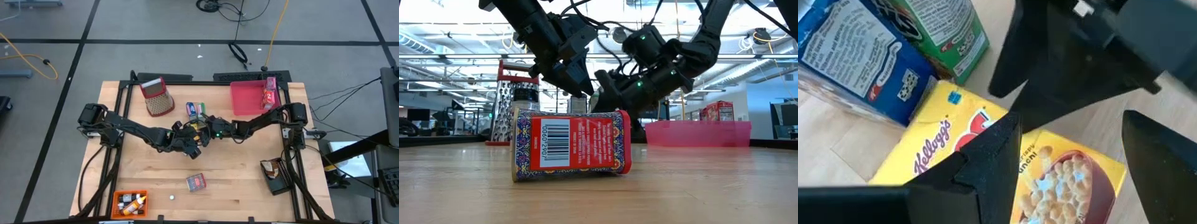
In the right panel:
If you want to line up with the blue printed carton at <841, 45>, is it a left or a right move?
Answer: Left
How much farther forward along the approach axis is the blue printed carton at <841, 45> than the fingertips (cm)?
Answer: About 3.2 cm
